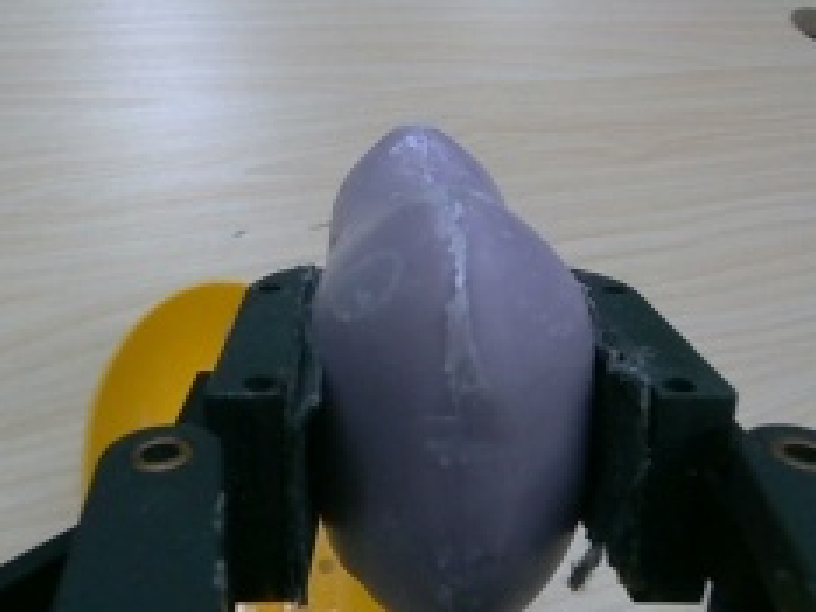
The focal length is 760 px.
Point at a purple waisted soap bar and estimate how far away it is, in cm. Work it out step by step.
Pixel: (450, 302)
Edge pixels: (327, 388), (590, 388)
Apparent size = 590 - 327 = 263 px
Physical size ≈ 2.8 cm
Depth = focal length × physical size / apparent size = 760 × 2.8 / 263 = 8.1 cm
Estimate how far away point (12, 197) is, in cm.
30.7
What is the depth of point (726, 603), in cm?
7.2
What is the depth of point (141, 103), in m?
0.356
